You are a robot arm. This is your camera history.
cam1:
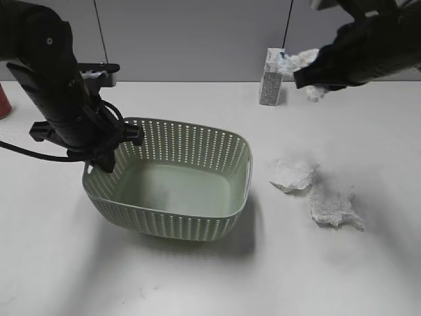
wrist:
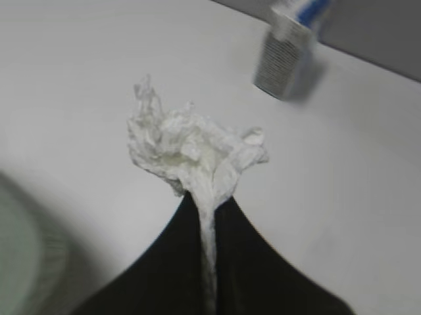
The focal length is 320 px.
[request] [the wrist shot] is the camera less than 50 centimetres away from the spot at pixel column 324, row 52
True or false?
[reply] True
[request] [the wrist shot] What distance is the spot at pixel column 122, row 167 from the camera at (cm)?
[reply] 29.3 centimetres
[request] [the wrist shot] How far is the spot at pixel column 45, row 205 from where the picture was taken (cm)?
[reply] 27.7 centimetres
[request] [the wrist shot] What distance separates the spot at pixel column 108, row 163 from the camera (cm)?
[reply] 29.4 centimetres
